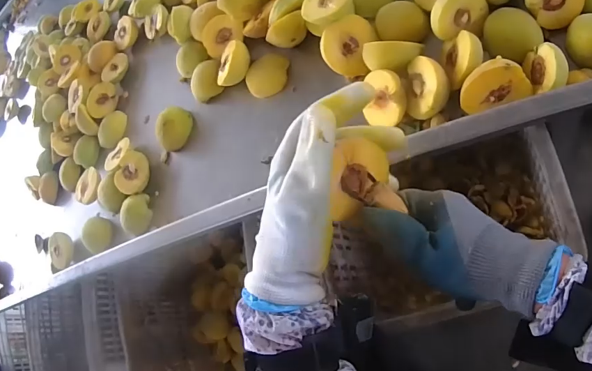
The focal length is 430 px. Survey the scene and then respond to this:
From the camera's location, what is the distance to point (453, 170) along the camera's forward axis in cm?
67.1

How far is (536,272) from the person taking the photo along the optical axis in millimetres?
246

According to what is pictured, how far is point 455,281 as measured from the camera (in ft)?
0.90

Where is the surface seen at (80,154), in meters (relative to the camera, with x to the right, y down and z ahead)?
(-0.363, -0.055, 0.650)

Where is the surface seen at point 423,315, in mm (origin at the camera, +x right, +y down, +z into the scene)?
(151, 156, 483)

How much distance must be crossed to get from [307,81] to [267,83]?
1.88 inches

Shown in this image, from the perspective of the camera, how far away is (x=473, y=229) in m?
0.27

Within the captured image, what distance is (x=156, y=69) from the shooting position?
63.0 cm

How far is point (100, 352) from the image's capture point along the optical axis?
809mm

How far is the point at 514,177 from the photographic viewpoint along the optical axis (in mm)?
622

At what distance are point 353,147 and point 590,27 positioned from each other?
0.26 metres

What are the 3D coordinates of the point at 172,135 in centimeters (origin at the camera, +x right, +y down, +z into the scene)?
(-16.5, -6.7, 55.1)

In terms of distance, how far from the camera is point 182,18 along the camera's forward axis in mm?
565

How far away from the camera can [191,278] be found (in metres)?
0.89
